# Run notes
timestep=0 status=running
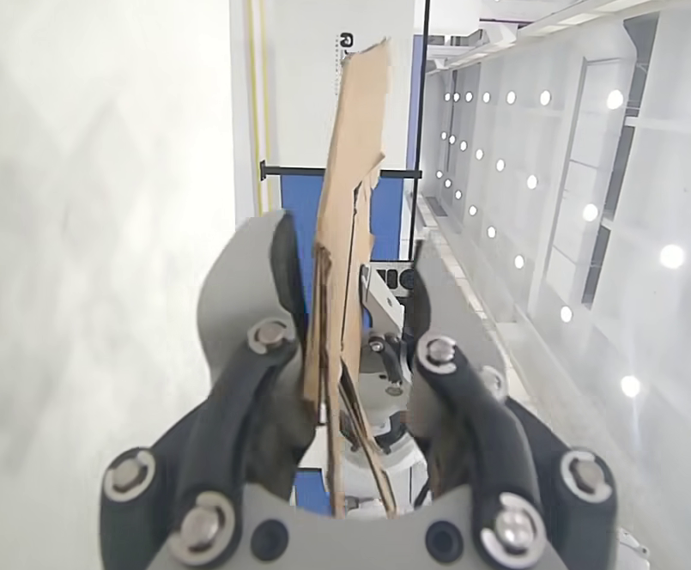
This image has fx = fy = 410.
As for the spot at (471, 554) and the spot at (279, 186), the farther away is the spot at (279, 186).
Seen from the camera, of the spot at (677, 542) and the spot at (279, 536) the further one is the spot at (677, 542).
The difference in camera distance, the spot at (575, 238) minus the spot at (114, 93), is 5.3 m.
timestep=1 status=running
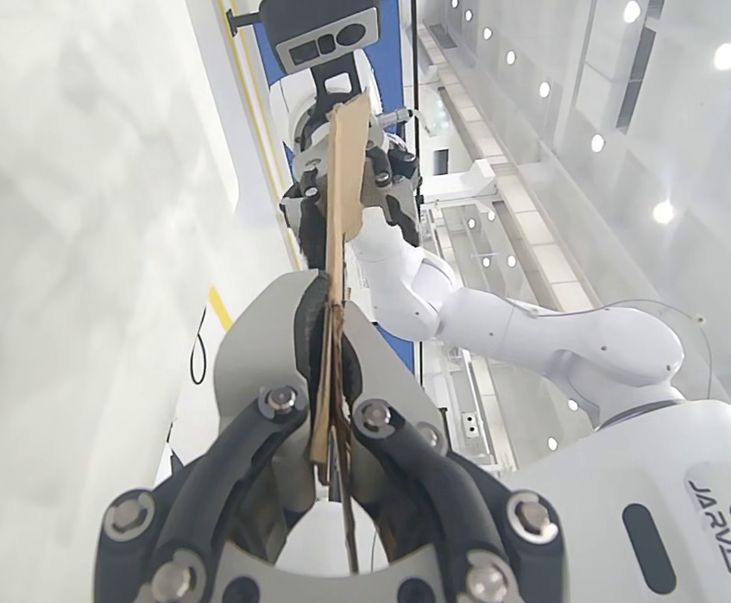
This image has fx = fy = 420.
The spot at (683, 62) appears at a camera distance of 4.1 m.
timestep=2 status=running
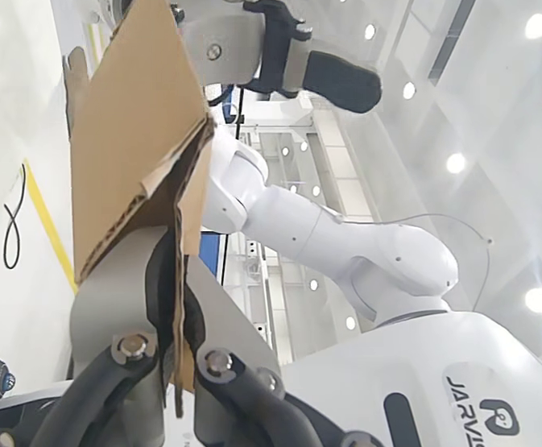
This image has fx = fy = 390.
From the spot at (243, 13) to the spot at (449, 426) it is 0.4 m.
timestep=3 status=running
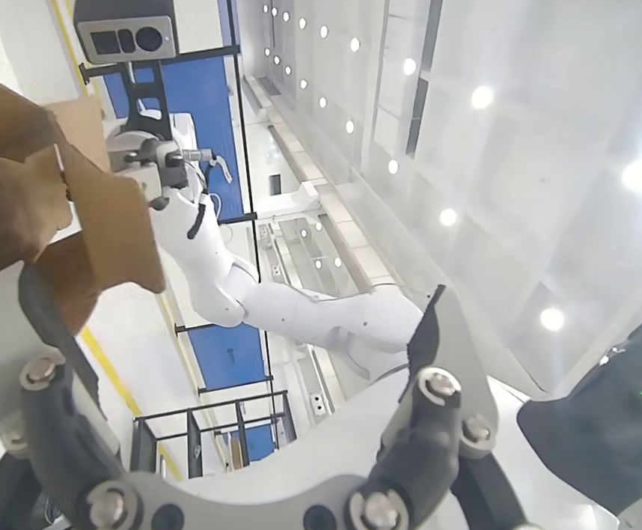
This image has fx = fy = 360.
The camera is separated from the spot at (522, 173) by 4.4 m.
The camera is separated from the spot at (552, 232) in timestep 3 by 4.3 m.
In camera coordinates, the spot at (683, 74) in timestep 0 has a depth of 3.8 m.
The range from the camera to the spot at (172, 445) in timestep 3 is 2.7 m.
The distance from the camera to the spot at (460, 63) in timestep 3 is 4.7 m.
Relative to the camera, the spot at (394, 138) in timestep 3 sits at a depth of 5.9 m.
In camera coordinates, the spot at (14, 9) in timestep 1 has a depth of 0.2 m.
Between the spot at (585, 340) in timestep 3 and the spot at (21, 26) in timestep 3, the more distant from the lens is the spot at (585, 340) in timestep 3.
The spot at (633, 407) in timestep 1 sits 0.5 m from the camera.
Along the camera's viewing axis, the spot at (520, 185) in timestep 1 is 6.5 m out.
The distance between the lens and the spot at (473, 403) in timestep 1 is 5.4 m.
